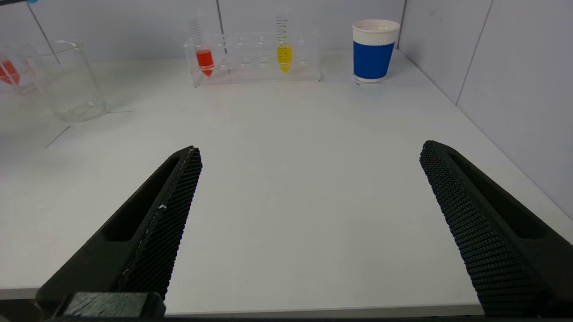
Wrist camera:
Who is nearer to the camera, point (264, 266) or point (542, 290)? Point (542, 290)
I want to know how far point (193, 14) is from point (264, 266). A rough figure will do. 592 mm
Does the camera see point (160, 45) at a greater distance than point (154, 101)? Reply YES or NO. YES
Looking at this photo, what's the depth of point (29, 111)? A rough figure will do. 489 mm
Not the pixel distance, the real one: how far is point (286, 226) from point (542, 290)? A rough figure will do. 218 mm
